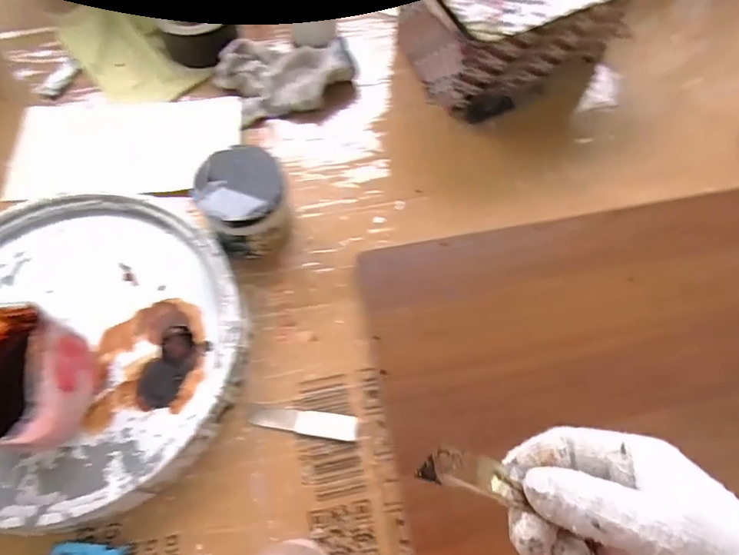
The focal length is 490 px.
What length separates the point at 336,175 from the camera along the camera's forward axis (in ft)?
1.74

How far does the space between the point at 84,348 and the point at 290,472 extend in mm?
199

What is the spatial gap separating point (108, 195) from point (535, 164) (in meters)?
0.44

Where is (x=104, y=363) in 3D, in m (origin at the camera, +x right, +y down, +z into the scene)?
(-0.227, 0.074, 0.419)

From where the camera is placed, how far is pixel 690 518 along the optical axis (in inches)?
7.75

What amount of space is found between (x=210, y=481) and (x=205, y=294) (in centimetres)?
16.1

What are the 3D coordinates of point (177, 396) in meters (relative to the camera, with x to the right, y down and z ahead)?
(-0.163, 0.101, 0.416)

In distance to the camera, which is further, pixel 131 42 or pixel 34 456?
pixel 131 42

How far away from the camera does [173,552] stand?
0.39 meters

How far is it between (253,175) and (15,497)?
319mm

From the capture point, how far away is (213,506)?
40.1cm

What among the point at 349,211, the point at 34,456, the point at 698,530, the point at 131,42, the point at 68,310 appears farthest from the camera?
the point at 131,42

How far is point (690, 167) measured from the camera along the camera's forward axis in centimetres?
52.6

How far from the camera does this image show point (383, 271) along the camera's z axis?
471mm

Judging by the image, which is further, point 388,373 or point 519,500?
point 388,373

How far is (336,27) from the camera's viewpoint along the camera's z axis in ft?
1.98

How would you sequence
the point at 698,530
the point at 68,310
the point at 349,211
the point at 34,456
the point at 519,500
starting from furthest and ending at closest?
the point at 349,211
the point at 68,310
the point at 34,456
the point at 519,500
the point at 698,530

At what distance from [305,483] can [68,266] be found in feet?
0.96

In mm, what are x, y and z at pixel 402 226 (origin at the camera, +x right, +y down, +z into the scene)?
(34, -53, 504)

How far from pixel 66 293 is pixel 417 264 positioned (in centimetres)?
32.4

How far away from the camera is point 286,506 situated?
40.2 cm

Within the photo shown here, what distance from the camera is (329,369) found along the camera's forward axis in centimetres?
44.7
